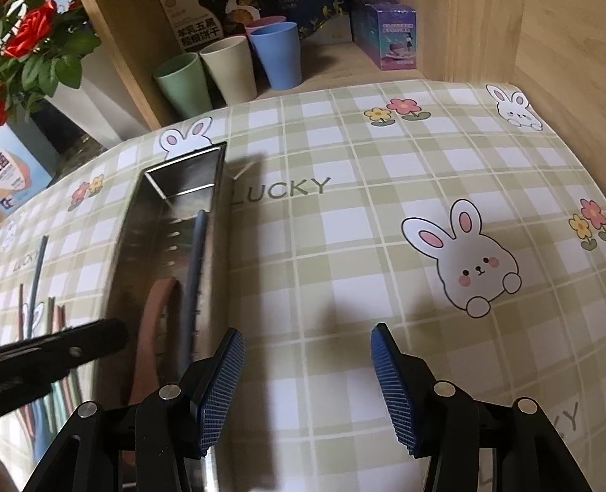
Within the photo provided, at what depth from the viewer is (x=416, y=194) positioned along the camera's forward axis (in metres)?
0.233

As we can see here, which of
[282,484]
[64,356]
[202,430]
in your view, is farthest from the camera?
[282,484]

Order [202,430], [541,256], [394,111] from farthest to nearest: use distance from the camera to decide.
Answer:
[394,111]
[541,256]
[202,430]

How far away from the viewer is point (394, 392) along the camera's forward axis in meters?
0.082

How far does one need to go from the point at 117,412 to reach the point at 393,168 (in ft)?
0.863

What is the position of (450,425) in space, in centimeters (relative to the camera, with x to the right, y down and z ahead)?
(3.7, 4.4, 5.6)

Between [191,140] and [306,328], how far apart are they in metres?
0.280

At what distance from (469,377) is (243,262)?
0.180 m

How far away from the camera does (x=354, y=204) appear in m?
0.236

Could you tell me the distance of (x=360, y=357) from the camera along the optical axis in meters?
0.167

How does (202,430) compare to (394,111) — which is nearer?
(202,430)

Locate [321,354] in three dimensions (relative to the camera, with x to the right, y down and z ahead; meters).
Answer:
(0.011, 0.066, 0.172)

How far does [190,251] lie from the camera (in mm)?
240

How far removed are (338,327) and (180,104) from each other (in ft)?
1.254

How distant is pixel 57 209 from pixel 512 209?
595 millimetres

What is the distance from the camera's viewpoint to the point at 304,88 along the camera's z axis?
417 millimetres

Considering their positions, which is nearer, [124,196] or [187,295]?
[187,295]

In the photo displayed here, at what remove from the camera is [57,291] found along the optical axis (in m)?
0.249

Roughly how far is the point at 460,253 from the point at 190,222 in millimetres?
232

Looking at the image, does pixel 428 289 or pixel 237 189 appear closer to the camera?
pixel 428 289

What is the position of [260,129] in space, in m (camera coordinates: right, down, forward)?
(-0.049, -0.136, 0.323)

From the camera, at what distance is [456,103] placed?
1.006 ft

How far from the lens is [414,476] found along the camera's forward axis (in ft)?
0.390
